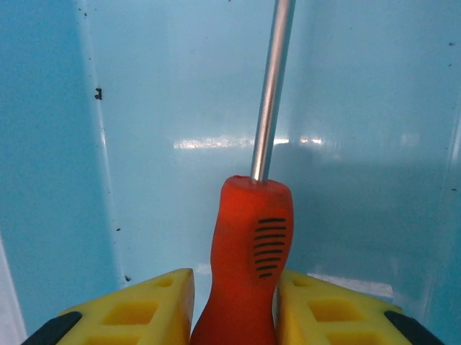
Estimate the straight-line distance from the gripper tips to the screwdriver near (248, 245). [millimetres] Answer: 31
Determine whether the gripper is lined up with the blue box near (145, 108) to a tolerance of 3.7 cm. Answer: No
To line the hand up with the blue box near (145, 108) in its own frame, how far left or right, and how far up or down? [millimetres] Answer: 35 left; 47 up
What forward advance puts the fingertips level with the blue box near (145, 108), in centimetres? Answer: 4.7
